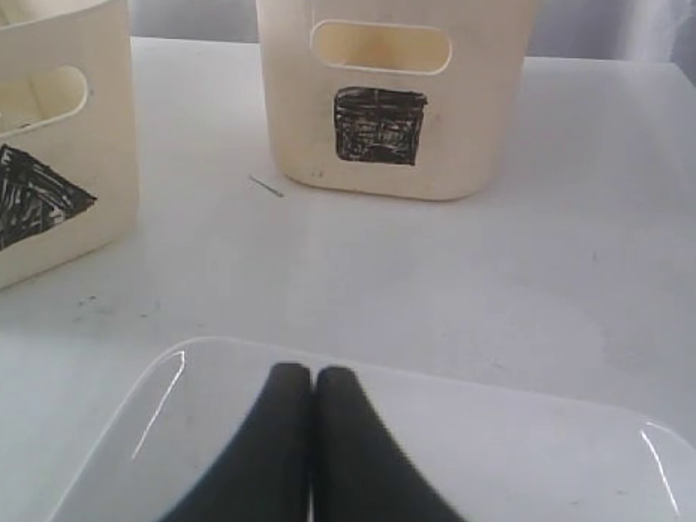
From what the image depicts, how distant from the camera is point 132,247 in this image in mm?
476

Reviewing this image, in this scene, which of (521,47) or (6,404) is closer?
(6,404)

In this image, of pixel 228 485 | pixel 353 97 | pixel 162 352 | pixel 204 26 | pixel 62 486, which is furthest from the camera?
pixel 204 26

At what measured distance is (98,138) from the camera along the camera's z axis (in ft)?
1.38

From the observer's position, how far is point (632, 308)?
44.4cm

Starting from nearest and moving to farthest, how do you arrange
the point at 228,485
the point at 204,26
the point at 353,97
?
the point at 228,485 < the point at 353,97 < the point at 204,26

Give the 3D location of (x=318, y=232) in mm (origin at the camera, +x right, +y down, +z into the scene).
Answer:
(-20, -19, 496)

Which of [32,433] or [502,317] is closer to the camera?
[32,433]

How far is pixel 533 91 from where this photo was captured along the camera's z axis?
69.1 cm

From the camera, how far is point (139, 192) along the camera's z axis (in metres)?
0.48

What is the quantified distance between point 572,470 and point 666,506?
0.132 feet

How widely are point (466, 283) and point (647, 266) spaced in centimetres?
11.7

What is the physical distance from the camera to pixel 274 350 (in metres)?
0.40

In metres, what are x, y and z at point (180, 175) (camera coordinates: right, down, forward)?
(-0.127, -0.065, 0.552)

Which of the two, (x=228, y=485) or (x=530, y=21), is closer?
(x=228, y=485)

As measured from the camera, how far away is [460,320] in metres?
0.43

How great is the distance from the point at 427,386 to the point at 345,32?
309 mm

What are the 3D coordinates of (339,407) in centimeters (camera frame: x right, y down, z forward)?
(-0.1, 2.1, 10.7)

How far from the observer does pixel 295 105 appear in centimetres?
49.8

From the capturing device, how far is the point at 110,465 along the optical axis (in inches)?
13.36

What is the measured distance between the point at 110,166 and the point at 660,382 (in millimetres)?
330

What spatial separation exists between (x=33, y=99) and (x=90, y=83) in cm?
18.0

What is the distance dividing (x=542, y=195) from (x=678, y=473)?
239 millimetres
